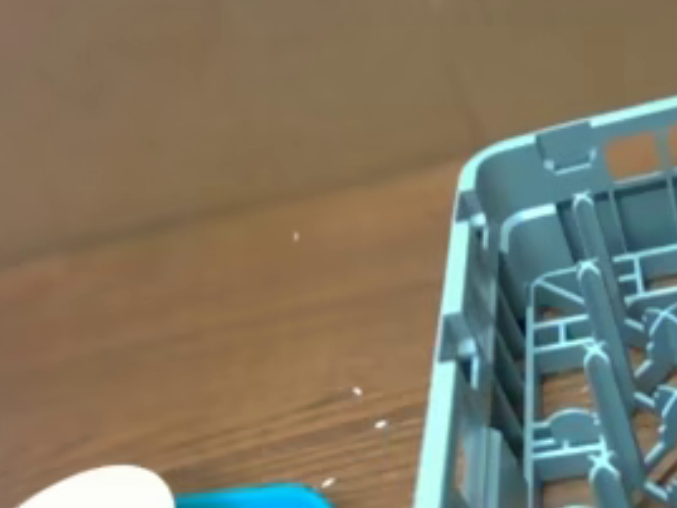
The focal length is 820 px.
Compute the depth of the spot at (492, 49) in camera coordinates. Roughly is fine.
Answer:
0.60m.
Compute the depth of the spot at (36, 64) in camera coordinates. Roughly is fine.
Answer:
0.70m.
Compute the depth of the spot at (335, 137) in camera coordinates. Roughly is fine.
Answer:
0.67m.
Compute the depth of the spot at (114, 28) in camera coordinates. Roughly is fine.
Answer:
0.67m.
Compute the depth of the spot at (8, 360) in camera coordinates. Roughly is fine.
Answer:
0.69m.
Compute the depth of the spot at (13, 484) in camera coordinates. Roughly is fine.
Answer:
0.55m.
how far between the spot at (114, 28) and the spot at (36, 64)
Roughly is fine.
Answer:
0.08m.
